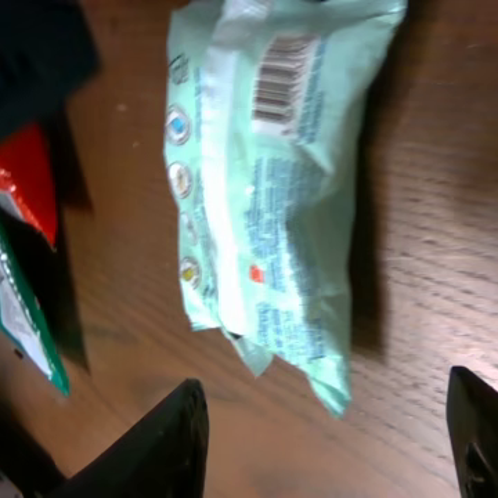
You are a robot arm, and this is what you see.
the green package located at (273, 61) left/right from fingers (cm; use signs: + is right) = -1.2
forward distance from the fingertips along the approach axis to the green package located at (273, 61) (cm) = 5.6
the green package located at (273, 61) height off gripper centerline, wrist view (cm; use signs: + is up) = +6.6
